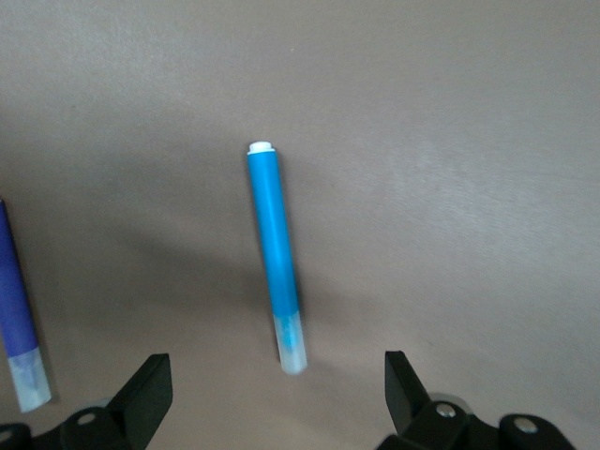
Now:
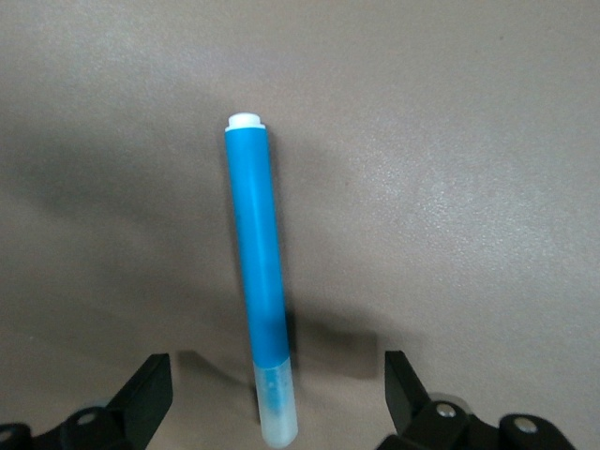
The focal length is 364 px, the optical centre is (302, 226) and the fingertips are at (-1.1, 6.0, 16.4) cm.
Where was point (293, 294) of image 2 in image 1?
[299, 266]
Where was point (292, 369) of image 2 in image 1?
[301, 320]
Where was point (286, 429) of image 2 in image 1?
[298, 362]
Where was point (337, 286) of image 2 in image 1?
[331, 260]
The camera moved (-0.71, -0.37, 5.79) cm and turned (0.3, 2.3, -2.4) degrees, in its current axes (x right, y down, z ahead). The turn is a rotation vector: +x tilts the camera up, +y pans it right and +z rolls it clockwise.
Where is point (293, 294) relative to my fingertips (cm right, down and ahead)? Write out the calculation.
In image 1: (299, 266)
Lens distortion: small
Corrected for the turn = (299, 266) rotated by (-0.3, -2.3, 2.4) degrees = (283, 268)
Disparity in y = 268 - 294 = -26 px
Pixels from centre = 268 - 226 = 42 px
Depth = (focal length * move down - pixels from centre * move ahead) / disparity = (364 * (-0.37) - 42 * 5.79) / (-26) = (-134.68 - 243.18) / (-26) = -377.86 / (-26) = 14.5 cm
Right of the camera = (x - centre x) * depth / focal length = (293 - 302) * 14.5 / 364 = -0.4 cm
Down from the camera = (y - centre y) * depth / focal length = (294 - 226) * 14.5 / 364 = 2.7 cm
From the fingertips = (right, down, depth) - fingertips = (-0.4, 2.7, 14.5) - (-1.1, 6.0, 16.4) = (0.7, -3.3, -1.9) cm
Is that point where the fingertips would close? no
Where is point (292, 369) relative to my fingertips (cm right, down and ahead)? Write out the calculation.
In image 1: (301, 320)
Lens distortion: small
Corrected for the turn = (301, 320) rotated by (-0.3, -2.3, 2.4) degrees = (282, 322)
Disparity in y = 322 - 369 = -47 px
Pixels from centre = 322 - 226 = 96 px
Depth = (focal length * move down - pixels from centre * move ahead) / disparity = (364 * (-0.37) - 96 * 5.79) / (-47) = (-134.68 - 555.84) / (-47) = -690.52 / (-47) = 14.7 cm
Right of the camera = (x - centre x) * depth / focal length = (292 - 302) * 14.7 / 364 = -0.4 cm
Down from the camera = (y - centre y) * depth / focal length = (369 - 226) * 14.7 / 364 = 5.8 cm
From the fingertips = (right, down, depth) - fingertips = (-0.4, 5.8, 14.7) - (-1.1, 6.0, 16.4) = (0.7, -0.2, -1.7) cm
Is that point where the fingertips would close? yes
